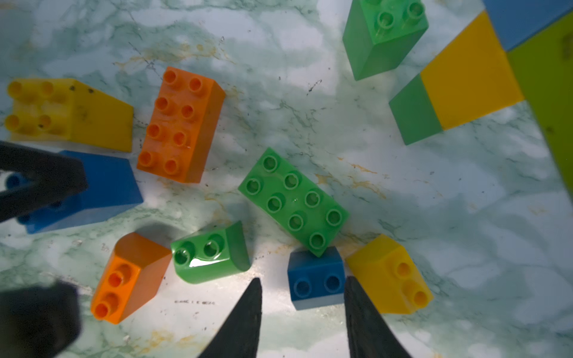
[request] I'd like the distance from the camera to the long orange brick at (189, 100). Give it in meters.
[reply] Approximately 0.126 meters.
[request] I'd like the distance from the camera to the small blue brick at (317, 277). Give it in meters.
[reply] Approximately 0.110 meters.
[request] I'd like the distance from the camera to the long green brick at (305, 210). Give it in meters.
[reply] Approximately 0.122 meters.
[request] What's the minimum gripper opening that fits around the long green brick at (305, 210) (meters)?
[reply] Close to 0.031 meters.
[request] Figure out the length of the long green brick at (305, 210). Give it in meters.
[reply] Probably 0.063 meters.
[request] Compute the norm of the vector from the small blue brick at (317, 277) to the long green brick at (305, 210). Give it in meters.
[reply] Best guess: 0.035 meters.
